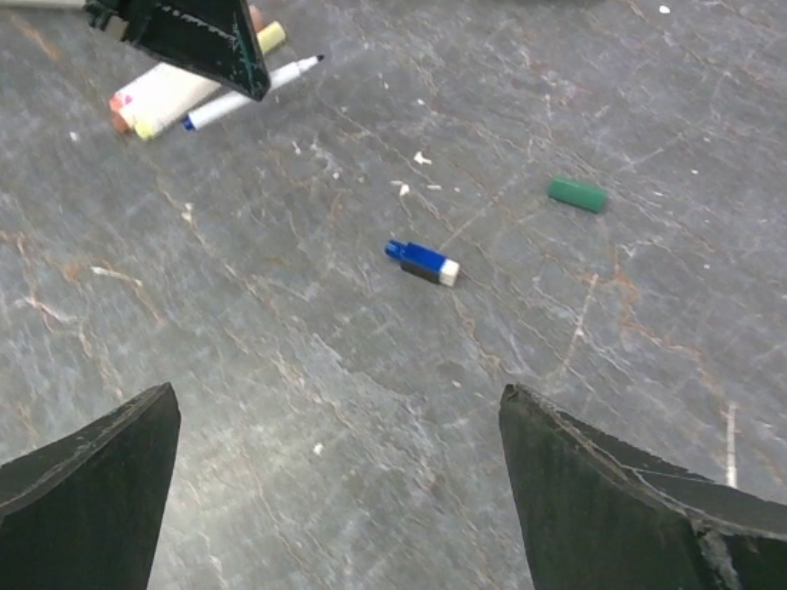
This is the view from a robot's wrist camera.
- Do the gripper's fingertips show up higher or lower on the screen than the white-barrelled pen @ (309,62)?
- lower
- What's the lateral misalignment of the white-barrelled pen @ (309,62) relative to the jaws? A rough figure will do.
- 2 cm to the left
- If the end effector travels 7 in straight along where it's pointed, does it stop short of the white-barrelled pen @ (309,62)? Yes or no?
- yes
